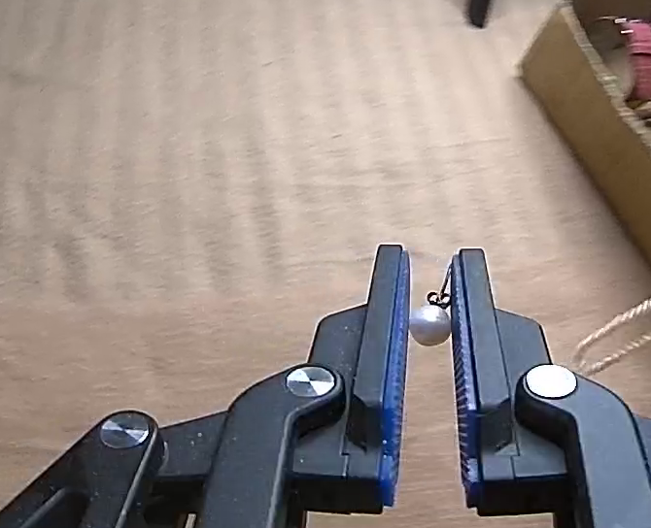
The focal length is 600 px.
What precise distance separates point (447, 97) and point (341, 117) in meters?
0.06

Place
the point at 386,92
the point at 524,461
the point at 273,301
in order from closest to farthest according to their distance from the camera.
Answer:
1. the point at 524,461
2. the point at 273,301
3. the point at 386,92

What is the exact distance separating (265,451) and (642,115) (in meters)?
0.33

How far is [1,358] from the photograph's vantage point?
0.23m

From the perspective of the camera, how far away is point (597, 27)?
31.7 cm

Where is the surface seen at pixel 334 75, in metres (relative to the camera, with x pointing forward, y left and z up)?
(0.310, -0.004, 0.101)

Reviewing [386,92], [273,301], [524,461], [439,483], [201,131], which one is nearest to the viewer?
[524,461]

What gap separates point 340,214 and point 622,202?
148mm

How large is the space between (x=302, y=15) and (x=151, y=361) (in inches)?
8.27

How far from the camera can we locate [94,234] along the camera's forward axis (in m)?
0.25

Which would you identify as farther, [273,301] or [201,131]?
[201,131]

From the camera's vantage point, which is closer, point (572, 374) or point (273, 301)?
point (572, 374)

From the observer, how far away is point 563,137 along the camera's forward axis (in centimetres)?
31.4

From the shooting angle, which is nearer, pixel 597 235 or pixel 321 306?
pixel 321 306

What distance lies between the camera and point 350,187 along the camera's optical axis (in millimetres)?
284

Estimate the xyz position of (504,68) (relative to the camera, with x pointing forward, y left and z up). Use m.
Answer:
(0.332, -0.107, 0.116)

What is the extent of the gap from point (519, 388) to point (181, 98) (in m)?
0.25

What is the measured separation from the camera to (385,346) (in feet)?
0.31

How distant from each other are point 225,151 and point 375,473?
22.6 cm

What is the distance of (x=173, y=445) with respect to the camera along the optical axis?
8.4cm

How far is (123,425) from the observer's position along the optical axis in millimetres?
82

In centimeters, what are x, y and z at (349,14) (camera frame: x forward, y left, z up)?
(32.9, -1.2, 14.6)

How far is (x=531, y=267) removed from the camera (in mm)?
281
